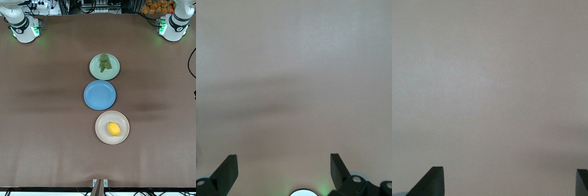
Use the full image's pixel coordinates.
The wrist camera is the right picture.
How far off is the spot at x=544, y=52 from whoever took this picture? Answer in centimeters.
Answer: About 47.9 centimeters from the camera.
What is the distance between the spot at x=398, y=121 and the spot at x=447, y=151, measured point to point? Answer in centimeters.
Answer: My estimate is 12.5 centimeters.
What's the depth of the spot at x=398, y=121 in this frame? Answer in centimeters.
Answer: Roughly 52.1 centimeters from the viewpoint.
What's the range from the camera to the spot at x=465, y=147? Answer in centimeters.
Answer: Roughly 49.9 centimeters.
Say the depth of the spot at x=447, y=151. Answer in centimeters.
Answer: Close to 50.5 centimeters.
Based on this photo, what's the distance between the spot at x=540, y=1 and the spot at x=465, y=147? Answer in centimeters.
Answer: About 36.2 centimeters, straight-line.
Need depth of the spot at x=550, y=153 from the camera. Answer in centimeters.
Answer: The depth is 47.3 centimeters.
Can you tell how far the spot at x=540, y=1 is from the camera? Answer in centimeters.
Answer: That's 48.2 centimeters.
